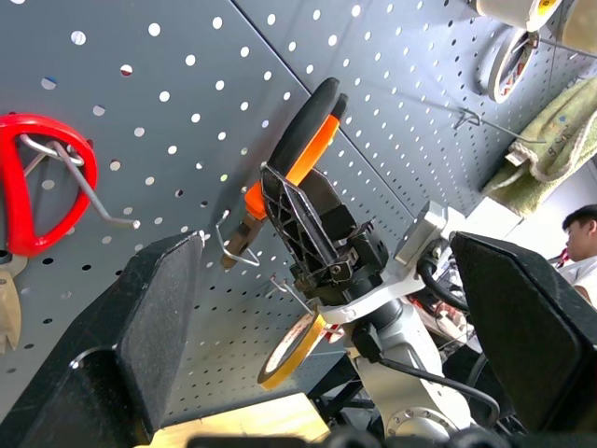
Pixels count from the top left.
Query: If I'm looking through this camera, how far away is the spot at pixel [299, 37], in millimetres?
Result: 232
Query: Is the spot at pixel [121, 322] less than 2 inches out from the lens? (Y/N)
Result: N
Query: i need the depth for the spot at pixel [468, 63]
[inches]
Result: 15.8
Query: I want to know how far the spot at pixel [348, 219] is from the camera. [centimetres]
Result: 27.7
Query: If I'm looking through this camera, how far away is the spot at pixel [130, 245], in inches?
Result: 9.7
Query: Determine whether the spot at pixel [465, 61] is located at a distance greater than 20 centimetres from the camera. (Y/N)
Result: Y
